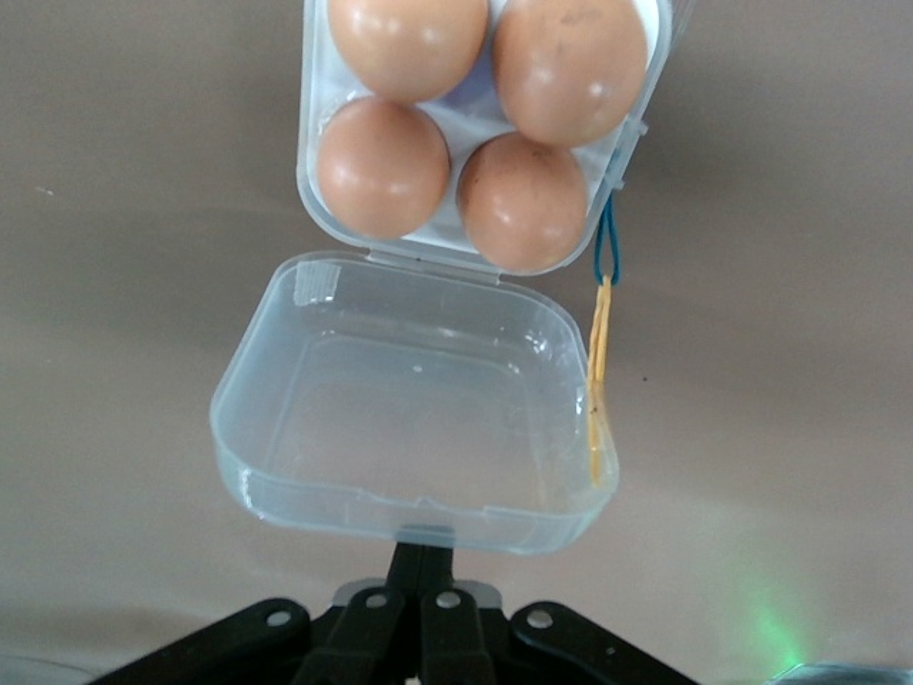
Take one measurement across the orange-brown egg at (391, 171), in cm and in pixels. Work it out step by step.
Actual size ≈ 4.2 cm
Opposite edges: (316, 152), (447, 186)
Apparent size = √((447 - 316)² + (186 - 152)²) = 135 px
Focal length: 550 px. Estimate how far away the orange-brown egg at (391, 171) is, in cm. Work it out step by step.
Depth = focal length × actual size / apparent size = 550 × 4.2 / 135 = 17.1 cm
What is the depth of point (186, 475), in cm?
32.9
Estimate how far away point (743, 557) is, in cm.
39.7
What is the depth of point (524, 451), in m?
0.197
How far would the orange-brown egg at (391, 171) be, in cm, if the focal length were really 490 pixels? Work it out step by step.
Depth = focal length × actual size / apparent size = 490 × 4.2 / 135 = 15.2 cm
